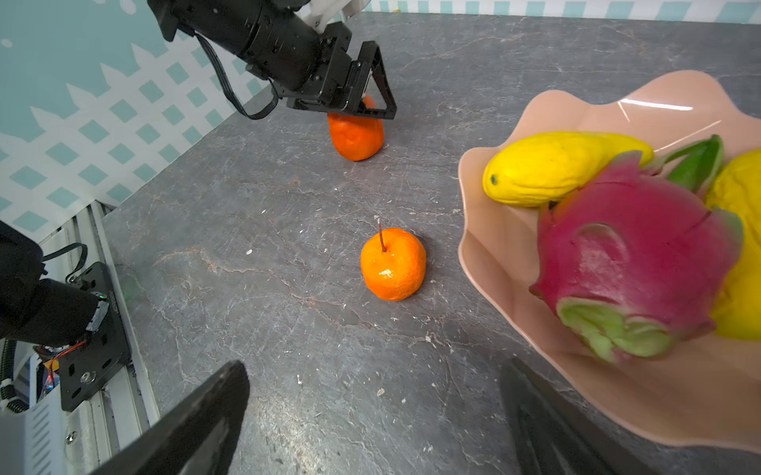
### Find the distance between the fruit bowl and the camera. Give it in mm. No need to be exact. Number only.
137

### the larger orange at (392, 268) how wide
Give it in mm. No need to be exact. Number only.
57

### Tell me which of the larger orange at (392, 268) and the dragon fruit sits nearer to the lens.
dragon fruit

